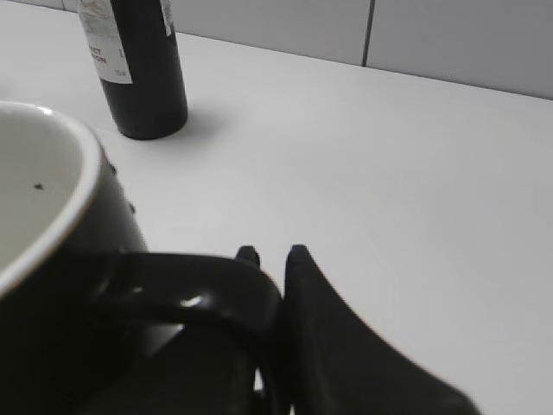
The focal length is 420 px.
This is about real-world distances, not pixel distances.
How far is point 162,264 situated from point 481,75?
0.381 meters

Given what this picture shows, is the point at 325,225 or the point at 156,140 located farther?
the point at 156,140

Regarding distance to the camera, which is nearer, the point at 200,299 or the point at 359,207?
the point at 200,299

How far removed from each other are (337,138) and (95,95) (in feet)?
0.731

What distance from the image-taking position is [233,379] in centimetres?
6.3

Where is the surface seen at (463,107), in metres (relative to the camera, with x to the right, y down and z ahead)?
(0.153, -0.070, 0.352)

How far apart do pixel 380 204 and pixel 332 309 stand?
0.191 m

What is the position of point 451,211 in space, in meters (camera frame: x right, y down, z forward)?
(0.107, 0.012, 0.262)

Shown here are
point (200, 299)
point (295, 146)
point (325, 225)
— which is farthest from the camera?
point (295, 146)

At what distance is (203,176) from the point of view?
0.293m

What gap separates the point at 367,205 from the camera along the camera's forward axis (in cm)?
26.8

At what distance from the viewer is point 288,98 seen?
0.371m

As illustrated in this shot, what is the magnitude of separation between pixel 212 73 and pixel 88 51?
0.151 metres

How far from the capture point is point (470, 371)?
0.615 ft

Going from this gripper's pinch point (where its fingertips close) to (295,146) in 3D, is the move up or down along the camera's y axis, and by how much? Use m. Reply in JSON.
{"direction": "up", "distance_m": 0.060}

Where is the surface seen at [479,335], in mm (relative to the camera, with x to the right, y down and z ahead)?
(94, 67, 201)

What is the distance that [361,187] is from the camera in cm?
28.1

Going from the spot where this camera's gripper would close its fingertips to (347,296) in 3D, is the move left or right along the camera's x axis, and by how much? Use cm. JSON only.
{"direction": "right", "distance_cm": 3.7}

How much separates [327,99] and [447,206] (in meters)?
0.149

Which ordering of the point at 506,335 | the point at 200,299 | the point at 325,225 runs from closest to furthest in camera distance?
the point at 200,299 < the point at 506,335 < the point at 325,225

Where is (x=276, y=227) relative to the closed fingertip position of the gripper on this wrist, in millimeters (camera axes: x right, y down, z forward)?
(0, -4, 134)

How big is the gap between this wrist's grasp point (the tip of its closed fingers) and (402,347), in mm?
107

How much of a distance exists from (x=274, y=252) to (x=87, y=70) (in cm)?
30.2

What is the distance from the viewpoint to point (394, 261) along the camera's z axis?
23.4 cm

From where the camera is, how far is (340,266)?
23.2 centimetres

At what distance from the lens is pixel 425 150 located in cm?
30.9

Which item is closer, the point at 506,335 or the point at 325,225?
the point at 506,335
